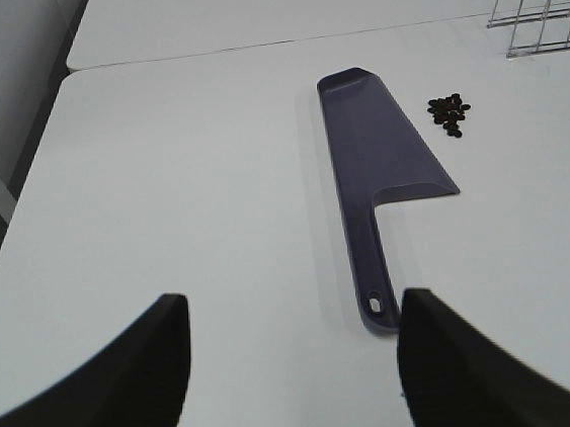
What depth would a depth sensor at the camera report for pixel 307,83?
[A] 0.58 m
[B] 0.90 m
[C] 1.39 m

A

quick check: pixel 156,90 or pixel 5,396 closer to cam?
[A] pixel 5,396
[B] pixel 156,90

A

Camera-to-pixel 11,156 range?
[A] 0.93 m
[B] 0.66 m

B

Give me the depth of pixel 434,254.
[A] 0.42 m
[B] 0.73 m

A

